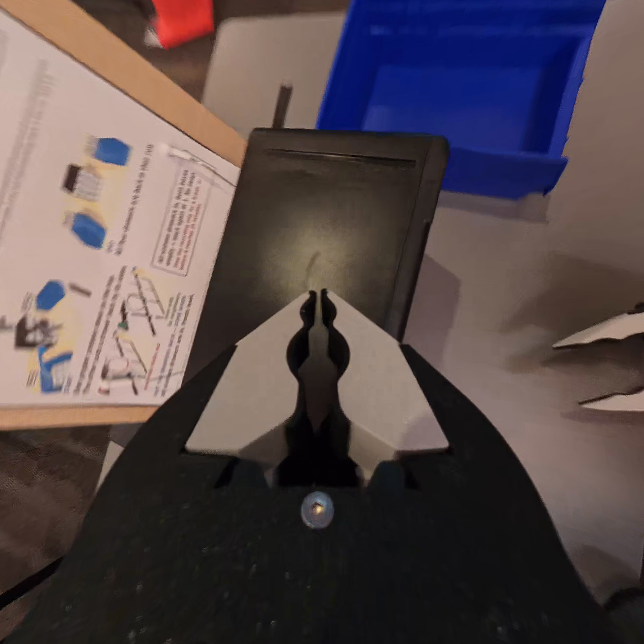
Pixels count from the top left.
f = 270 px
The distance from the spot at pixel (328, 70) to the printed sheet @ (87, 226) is 0.464m.
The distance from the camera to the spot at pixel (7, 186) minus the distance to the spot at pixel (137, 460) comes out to 0.140m.
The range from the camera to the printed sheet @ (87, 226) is 0.235m.
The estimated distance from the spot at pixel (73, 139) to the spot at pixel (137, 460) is 0.292m.
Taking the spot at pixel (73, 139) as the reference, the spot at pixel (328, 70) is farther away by 0.237m.
